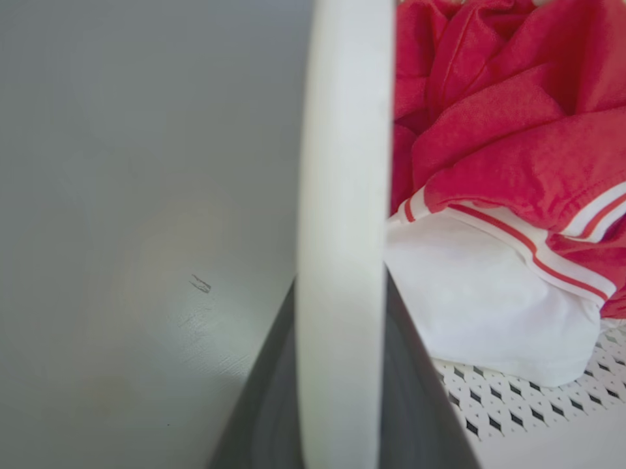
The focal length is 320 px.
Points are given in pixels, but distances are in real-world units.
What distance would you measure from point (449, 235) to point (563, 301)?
0.217ft

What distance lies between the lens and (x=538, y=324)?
0.484ft

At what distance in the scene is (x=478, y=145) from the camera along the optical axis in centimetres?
13.1

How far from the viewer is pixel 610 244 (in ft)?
0.429

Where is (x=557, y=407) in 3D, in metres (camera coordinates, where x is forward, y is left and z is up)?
(0.140, -0.114, -0.081)

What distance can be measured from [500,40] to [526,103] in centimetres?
3.1

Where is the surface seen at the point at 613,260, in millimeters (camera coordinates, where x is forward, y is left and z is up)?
(140, -144, -13)

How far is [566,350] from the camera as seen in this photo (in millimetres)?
146

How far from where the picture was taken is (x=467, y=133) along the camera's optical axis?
0.427 ft

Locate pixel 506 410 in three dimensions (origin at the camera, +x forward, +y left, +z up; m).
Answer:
(0.142, -0.090, -0.082)

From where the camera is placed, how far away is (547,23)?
118 mm

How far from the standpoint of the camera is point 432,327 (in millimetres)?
155

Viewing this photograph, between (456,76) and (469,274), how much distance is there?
89 millimetres

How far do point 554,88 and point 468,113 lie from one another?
0.037 meters

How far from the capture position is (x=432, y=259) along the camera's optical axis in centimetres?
14.6

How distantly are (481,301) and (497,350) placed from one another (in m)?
0.030

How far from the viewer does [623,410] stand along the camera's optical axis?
0.135 m
